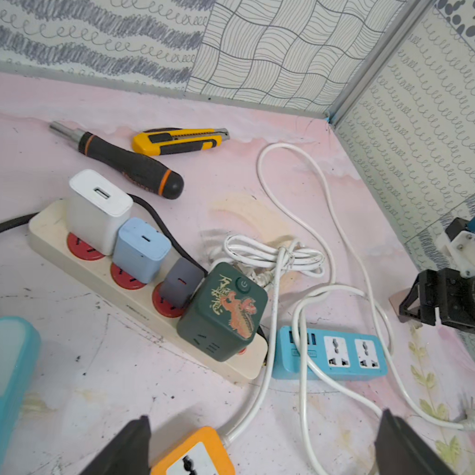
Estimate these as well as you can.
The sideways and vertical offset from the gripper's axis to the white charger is 131mm to the left and 10mm up.
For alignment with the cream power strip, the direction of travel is left.
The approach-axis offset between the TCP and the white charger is 178mm.
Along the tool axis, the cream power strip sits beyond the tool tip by 199mm.
